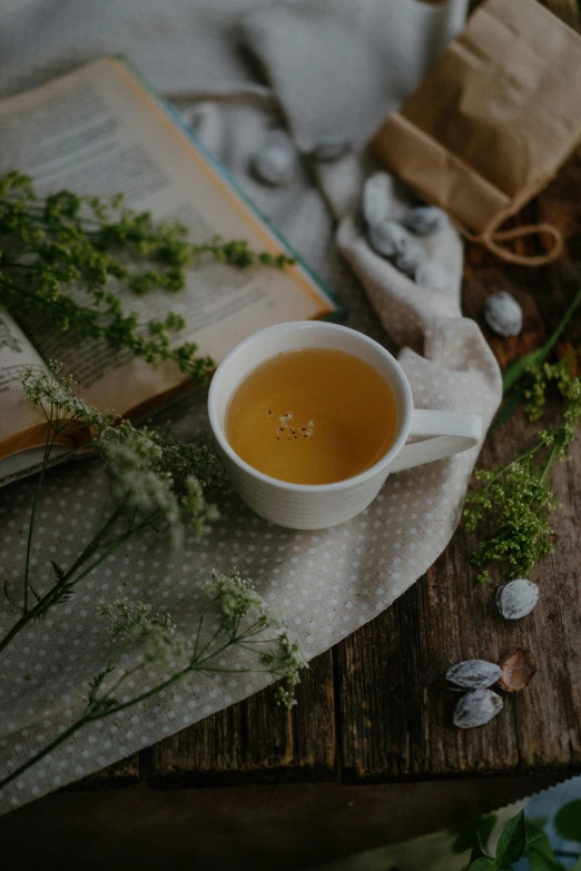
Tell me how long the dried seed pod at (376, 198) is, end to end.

3.0 cm.

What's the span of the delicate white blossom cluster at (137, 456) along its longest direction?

10.2 cm.

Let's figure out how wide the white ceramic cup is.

8.8 cm.

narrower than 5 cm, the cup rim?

No.

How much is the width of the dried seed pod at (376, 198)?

1.6 cm.

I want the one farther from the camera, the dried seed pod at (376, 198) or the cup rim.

The dried seed pod.

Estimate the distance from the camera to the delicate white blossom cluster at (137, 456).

46.2 cm.

